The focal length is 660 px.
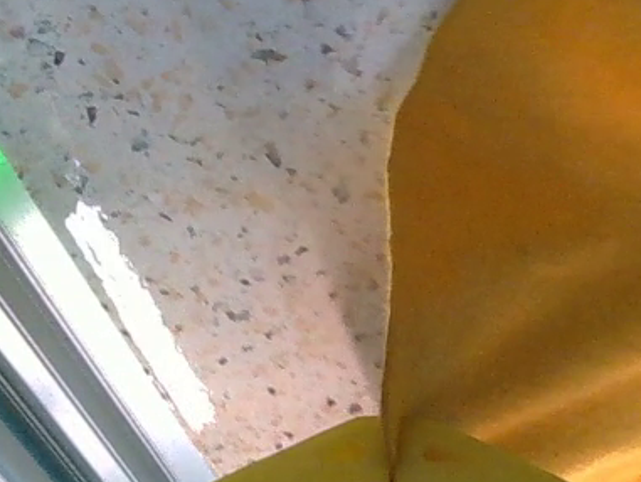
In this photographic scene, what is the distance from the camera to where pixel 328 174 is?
0.404 feet

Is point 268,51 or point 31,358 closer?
point 268,51

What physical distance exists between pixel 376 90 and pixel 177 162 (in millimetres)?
37

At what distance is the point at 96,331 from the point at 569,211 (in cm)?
9.8

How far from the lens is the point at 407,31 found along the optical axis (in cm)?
11.2

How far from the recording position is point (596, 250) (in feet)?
0.435

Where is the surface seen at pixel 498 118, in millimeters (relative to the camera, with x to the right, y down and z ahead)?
(33, -23, 119)

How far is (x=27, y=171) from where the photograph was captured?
0.374 ft

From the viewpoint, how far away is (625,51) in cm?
11.5

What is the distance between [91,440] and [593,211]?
123mm

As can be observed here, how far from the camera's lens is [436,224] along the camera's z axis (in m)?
0.126

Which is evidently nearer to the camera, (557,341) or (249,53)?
(249,53)

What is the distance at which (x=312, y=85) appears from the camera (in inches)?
4.51

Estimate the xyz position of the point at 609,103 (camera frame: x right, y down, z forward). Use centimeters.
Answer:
(5.5, -2.6, 12.0)

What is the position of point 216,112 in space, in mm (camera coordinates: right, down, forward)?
(-18, -22, 114)

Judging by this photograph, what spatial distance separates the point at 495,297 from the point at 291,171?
4.7cm

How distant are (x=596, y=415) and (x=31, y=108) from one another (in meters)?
0.130

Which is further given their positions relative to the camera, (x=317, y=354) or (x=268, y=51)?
(x=317, y=354)

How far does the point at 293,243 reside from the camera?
13.0 cm

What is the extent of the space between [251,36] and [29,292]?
2.72 inches

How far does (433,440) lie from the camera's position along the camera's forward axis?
0.082m
